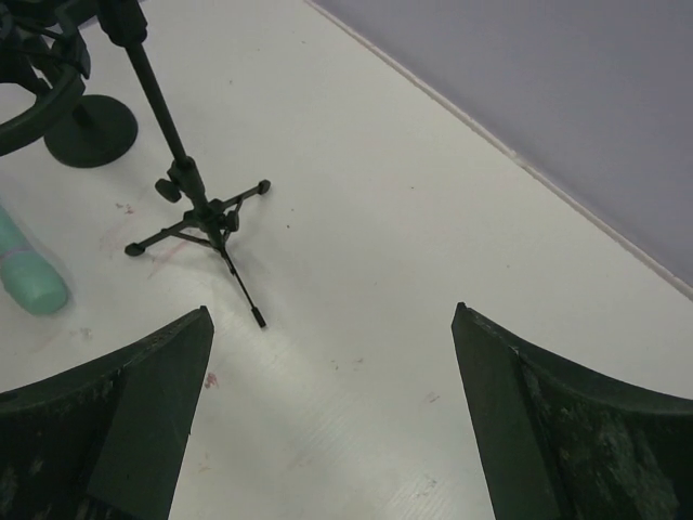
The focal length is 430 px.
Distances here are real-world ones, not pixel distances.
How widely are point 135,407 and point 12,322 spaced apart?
1.495ft

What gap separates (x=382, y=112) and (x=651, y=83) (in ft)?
1.025

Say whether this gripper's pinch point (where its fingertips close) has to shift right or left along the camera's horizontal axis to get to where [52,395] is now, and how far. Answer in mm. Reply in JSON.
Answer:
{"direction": "left", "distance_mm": 48}

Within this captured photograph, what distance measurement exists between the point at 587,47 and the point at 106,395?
53.0 centimetres

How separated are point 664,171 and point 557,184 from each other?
0.124 meters

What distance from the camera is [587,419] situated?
67mm

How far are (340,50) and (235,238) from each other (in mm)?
350

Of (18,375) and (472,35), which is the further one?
(472,35)

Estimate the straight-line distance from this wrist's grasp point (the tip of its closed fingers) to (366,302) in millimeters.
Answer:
329

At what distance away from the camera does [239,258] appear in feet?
1.598

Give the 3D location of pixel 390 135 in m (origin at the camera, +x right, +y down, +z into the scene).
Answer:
(0.056, -0.172, 0.580)

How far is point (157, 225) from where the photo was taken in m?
0.495

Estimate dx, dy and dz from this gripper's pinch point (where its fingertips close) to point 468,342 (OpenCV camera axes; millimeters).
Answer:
(43, 5, -18)

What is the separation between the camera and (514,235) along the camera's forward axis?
528 mm

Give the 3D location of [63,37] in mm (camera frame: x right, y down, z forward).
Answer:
(-125, -98, 183)

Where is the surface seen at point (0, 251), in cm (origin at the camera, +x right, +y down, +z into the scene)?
(-35.6, -1.1, 42.9)

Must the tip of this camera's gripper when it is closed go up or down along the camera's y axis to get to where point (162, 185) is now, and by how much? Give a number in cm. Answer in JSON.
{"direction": "up", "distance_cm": 8.1}

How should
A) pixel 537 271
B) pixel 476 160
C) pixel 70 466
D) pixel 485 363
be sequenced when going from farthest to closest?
1. pixel 476 160
2. pixel 537 271
3. pixel 485 363
4. pixel 70 466

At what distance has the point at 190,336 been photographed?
129 millimetres

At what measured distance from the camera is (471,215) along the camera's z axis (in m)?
0.536

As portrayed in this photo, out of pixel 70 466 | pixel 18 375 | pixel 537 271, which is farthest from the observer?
pixel 537 271

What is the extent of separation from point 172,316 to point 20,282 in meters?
0.146

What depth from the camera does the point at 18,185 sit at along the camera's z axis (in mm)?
504

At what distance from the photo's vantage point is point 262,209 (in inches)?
20.31

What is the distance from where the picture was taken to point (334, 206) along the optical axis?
1.725ft

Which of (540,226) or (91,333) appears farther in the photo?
(540,226)

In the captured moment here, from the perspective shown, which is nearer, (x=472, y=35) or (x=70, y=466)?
(x=70, y=466)
